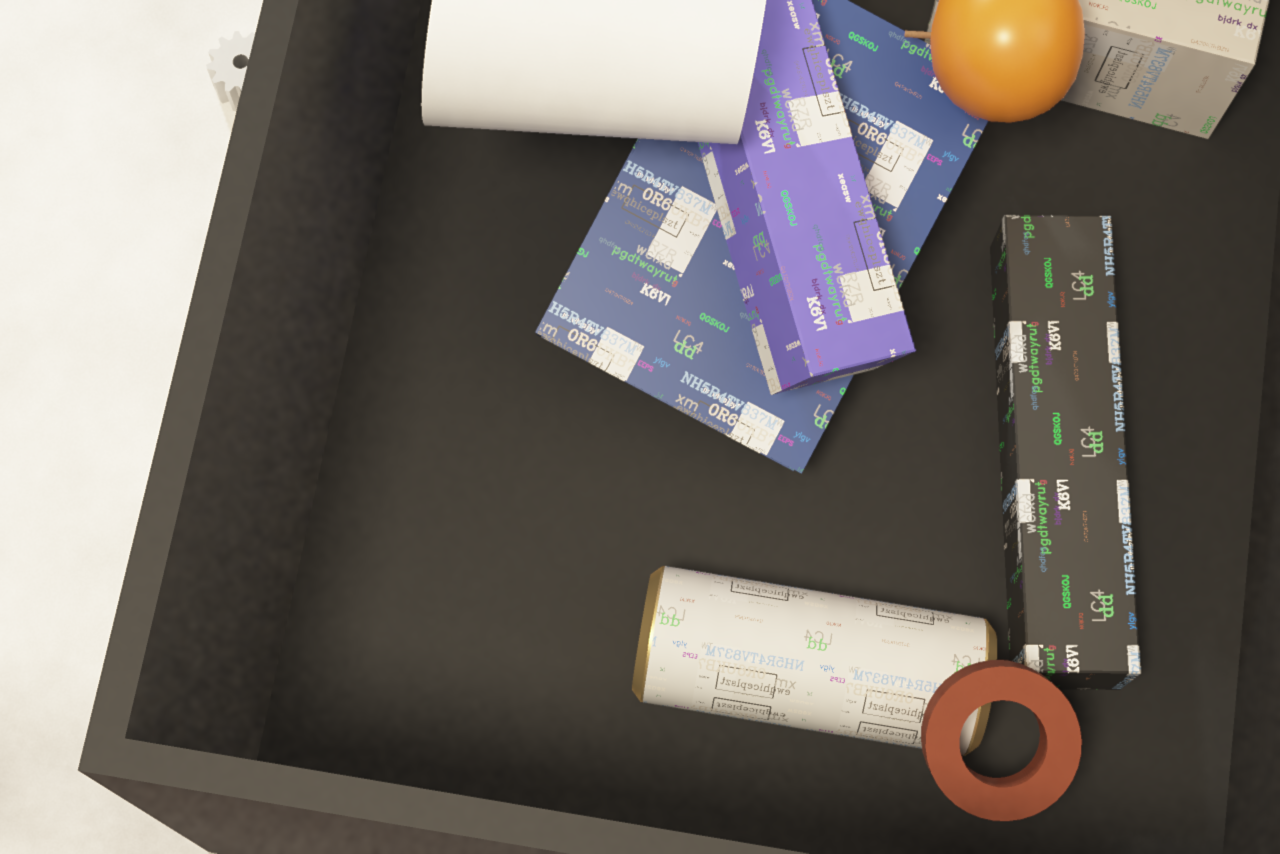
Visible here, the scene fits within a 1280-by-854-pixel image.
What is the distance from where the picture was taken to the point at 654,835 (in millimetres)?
635

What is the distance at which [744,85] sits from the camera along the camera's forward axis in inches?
29.26

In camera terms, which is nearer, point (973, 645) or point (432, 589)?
point (973, 645)

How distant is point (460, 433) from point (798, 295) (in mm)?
175

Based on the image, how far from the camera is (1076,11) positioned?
0.810 metres

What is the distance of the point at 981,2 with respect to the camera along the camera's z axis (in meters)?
0.802

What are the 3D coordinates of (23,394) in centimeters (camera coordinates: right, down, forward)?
(-25.4, -1.3, 90.2)

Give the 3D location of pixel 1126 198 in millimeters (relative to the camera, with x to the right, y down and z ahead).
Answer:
(207, -97, 932)

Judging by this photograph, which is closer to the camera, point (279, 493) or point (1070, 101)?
point (279, 493)

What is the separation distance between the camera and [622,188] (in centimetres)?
85.2

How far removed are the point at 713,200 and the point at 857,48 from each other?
82 mm

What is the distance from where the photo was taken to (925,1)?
958 mm

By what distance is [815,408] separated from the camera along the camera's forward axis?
85.5cm

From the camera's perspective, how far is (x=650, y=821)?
2.794 ft

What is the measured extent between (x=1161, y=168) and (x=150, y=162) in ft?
1.416

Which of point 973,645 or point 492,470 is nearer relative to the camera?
point 973,645

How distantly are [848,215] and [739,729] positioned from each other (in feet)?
0.684
